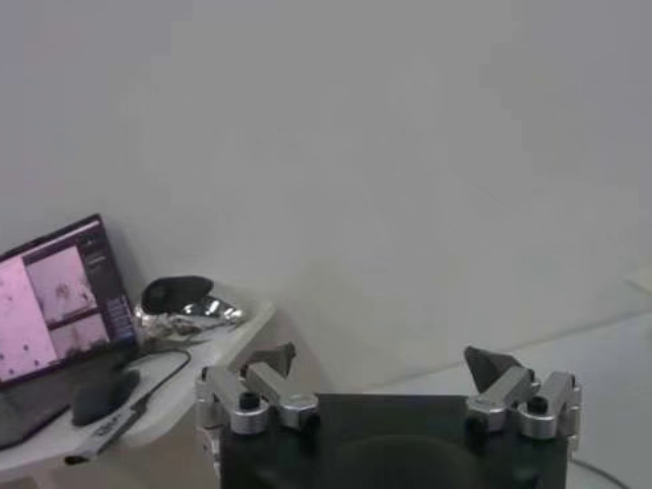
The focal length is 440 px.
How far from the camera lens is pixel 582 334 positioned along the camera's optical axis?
0.641m

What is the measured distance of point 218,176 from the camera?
29.76 inches

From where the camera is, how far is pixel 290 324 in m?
0.787

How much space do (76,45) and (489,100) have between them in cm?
68.3

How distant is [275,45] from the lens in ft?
2.237

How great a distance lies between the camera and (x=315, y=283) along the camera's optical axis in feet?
2.480

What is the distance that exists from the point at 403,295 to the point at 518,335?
19.8 cm

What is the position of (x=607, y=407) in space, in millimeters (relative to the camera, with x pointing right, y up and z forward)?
(335, -193, 487)

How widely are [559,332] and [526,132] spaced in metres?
0.320

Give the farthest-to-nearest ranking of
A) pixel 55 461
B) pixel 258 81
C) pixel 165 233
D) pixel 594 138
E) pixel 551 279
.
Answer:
pixel 165 233 > pixel 258 81 > pixel 551 279 > pixel 594 138 > pixel 55 461

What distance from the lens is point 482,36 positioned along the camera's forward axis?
1.981 feet

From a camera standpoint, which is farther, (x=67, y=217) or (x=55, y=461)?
(x=67, y=217)

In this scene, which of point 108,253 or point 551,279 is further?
point 108,253

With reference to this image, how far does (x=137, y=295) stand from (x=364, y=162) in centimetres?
49.7

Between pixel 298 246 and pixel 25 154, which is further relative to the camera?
pixel 25 154

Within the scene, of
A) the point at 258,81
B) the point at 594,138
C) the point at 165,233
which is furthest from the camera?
the point at 165,233

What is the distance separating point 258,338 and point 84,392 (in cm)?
29.9

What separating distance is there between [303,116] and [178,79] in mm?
219

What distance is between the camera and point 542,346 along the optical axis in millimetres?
661

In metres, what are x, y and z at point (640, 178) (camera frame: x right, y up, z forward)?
(0.456, 0.095, 0.591)

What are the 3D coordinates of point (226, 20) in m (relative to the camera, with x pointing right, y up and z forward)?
(-0.154, 0.348, 0.693)

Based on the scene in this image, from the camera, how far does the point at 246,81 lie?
706 millimetres

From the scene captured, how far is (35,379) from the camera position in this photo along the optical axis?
0.880 m
